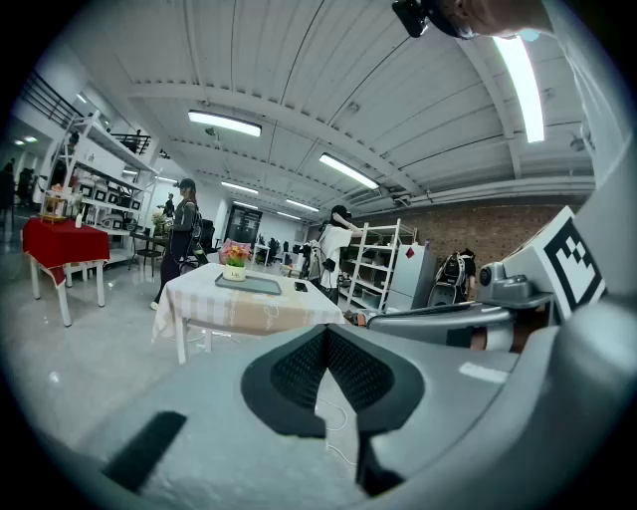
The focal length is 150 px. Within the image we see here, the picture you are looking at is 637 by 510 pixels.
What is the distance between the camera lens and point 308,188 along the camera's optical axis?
446.8 cm

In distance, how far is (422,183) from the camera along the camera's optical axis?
2.633 m

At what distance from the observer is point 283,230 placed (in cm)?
588.3

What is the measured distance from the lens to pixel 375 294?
119.68 inches

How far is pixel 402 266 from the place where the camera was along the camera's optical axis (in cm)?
245.8

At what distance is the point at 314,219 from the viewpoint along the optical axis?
18.915ft

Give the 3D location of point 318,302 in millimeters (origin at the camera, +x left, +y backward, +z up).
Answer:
(28, -782, -268)

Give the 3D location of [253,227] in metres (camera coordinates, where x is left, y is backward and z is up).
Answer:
(2.793, -5.651, 0.991)

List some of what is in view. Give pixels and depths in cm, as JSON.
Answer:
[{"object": "pot", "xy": [234, 273], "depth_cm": 74.0}]

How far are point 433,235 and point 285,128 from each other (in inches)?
131.61

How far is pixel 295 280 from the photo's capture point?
1.199 metres

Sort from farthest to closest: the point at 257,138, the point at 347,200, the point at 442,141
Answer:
the point at 347,200 → the point at 257,138 → the point at 442,141

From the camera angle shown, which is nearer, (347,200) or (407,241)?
(407,241)

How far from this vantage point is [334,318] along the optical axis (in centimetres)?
70.2

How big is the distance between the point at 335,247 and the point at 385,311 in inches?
75.88

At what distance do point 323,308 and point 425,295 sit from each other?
8.148 feet

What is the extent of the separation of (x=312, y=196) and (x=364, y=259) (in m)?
2.942

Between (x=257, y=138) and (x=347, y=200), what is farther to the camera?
(x=347, y=200)
